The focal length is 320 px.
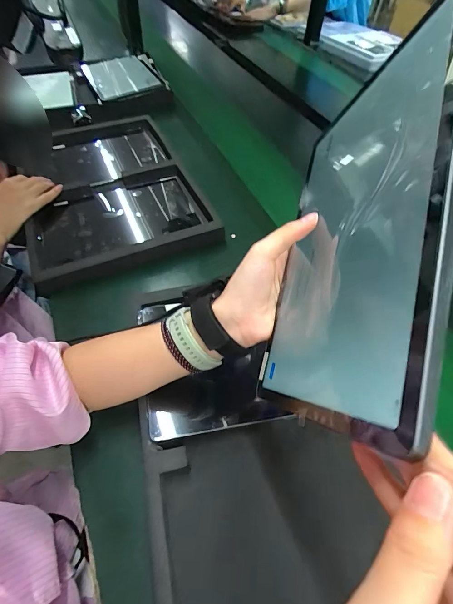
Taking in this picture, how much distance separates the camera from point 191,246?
52.0 cm

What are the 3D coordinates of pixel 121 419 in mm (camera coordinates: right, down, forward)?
(-118, 133, 368)

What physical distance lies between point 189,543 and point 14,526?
0.152m

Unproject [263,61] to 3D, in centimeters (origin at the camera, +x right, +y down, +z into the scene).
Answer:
(13.3, -87.6, 118.6)

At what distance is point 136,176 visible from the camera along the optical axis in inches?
24.34

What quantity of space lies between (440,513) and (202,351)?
0.203 metres

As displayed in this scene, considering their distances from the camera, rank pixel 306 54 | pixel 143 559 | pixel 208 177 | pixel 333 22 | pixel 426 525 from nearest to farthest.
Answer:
pixel 426 525 → pixel 143 559 → pixel 208 177 → pixel 306 54 → pixel 333 22

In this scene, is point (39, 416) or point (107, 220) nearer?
point (39, 416)

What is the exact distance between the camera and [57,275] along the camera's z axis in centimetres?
46.5

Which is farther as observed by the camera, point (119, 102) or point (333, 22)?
point (333, 22)

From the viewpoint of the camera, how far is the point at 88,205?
587mm

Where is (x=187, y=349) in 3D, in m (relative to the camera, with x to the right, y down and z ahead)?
(-0.035, 0.042, 0.286)

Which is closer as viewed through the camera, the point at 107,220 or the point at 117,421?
the point at 117,421

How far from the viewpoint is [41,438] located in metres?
0.306

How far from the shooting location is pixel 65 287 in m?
0.470

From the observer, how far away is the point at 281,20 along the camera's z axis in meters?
1.344

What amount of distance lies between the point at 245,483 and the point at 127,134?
0.728m

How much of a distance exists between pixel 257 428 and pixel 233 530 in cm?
9.7

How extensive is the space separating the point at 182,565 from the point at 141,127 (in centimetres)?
77.9

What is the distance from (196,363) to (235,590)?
20.7cm

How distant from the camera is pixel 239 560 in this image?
305mm

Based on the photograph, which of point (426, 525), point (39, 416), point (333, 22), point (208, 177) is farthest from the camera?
point (333, 22)

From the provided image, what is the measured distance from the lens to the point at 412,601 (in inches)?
3.97
